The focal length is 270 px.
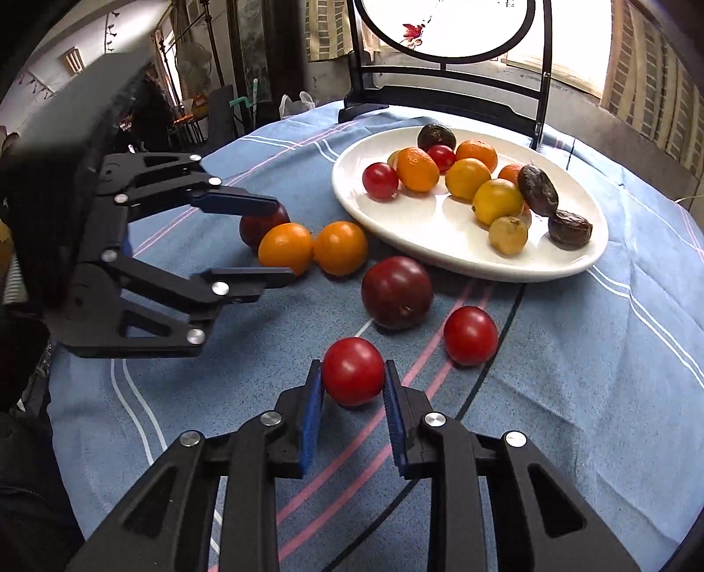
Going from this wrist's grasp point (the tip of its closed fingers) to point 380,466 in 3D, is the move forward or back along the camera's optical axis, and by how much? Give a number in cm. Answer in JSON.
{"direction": "back", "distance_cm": 2.2}

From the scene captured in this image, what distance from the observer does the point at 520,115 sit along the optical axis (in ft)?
0.93

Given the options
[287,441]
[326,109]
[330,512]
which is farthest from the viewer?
[326,109]

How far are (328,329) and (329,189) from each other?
0.528ft

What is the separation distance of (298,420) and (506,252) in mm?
165

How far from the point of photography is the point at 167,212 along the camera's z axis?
0.28 metres

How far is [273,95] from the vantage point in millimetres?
1187

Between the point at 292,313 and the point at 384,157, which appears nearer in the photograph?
the point at 292,313

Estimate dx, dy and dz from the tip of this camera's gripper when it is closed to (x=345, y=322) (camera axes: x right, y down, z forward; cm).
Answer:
(-0.6, -2.3, 2.9)

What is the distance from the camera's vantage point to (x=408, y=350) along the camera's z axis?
0.14m

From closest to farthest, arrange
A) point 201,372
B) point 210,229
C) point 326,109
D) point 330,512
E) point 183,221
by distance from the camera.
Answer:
point 330,512
point 201,372
point 210,229
point 183,221
point 326,109

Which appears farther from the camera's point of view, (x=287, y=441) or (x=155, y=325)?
(x=155, y=325)

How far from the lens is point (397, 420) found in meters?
0.08

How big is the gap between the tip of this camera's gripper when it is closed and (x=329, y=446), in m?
0.04

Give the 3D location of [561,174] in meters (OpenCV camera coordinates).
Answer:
(0.224, -0.135, 0.206)

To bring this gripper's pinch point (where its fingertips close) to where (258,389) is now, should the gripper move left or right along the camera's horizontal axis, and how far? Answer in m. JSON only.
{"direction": "left", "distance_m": 0.053}

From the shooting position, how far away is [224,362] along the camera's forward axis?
0.15m

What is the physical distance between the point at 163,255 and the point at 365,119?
1.271ft

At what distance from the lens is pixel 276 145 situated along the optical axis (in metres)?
0.36

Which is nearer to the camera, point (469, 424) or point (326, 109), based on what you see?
point (469, 424)

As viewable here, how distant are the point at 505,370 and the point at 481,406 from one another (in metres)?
0.02

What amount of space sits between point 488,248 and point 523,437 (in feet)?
0.47

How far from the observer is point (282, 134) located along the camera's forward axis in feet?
1.27

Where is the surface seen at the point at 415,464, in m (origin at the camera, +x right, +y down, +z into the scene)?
(0.017, 0.045, 0.063)

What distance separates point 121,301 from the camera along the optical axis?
85 millimetres

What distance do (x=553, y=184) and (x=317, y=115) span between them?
1.453ft

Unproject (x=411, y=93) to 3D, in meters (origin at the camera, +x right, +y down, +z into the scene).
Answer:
(0.102, -0.364, 0.371)
